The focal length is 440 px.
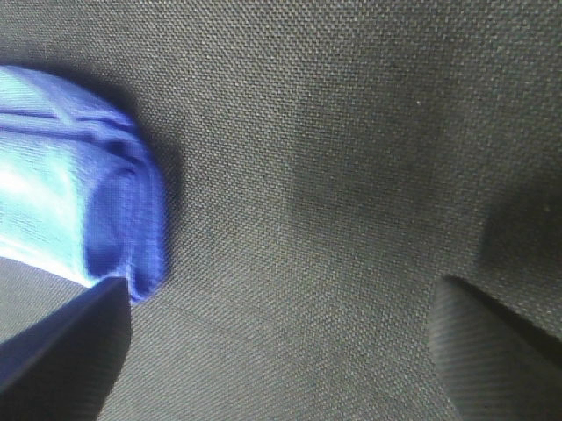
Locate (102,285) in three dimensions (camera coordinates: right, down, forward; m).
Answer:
(-0.044, 0.022, 0.108)

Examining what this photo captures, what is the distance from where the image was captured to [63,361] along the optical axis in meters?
0.086

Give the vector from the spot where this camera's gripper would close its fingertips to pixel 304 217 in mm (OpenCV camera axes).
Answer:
(8, -23, 38)

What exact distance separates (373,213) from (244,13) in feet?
0.259

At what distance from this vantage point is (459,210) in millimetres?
133

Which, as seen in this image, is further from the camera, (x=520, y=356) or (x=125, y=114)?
(x=125, y=114)

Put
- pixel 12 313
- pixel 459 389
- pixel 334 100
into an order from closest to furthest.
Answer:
1. pixel 459 389
2. pixel 334 100
3. pixel 12 313

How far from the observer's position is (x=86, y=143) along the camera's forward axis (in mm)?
175

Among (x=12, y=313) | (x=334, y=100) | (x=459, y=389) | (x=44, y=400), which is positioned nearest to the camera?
(x=44, y=400)

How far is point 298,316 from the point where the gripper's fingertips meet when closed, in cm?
5.4

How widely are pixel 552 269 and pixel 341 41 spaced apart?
9.0 centimetres

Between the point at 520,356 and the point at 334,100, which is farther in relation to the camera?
the point at 334,100

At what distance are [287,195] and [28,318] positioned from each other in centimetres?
20.3

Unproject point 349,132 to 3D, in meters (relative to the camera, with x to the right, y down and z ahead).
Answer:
(0.022, -0.020, 0.141)

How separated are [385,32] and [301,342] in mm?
118

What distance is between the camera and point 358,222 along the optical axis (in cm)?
14.9

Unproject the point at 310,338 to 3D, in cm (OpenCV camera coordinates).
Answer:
(1.1, 5.6, 17.3)

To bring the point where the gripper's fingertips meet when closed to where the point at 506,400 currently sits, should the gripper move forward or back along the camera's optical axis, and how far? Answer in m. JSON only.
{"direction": "back", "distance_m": 0.034}

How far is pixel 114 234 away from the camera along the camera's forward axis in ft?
0.595

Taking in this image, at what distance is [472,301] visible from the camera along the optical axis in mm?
101

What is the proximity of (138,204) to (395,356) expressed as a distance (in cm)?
11.7

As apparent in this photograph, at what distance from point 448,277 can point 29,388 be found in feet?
0.315

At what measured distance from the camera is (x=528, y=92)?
4.57 inches

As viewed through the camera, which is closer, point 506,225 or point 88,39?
point 506,225

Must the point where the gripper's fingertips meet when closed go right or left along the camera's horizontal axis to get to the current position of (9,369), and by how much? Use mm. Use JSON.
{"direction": "left", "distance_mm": 45}

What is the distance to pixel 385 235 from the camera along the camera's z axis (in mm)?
146

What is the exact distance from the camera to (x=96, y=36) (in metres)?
0.179
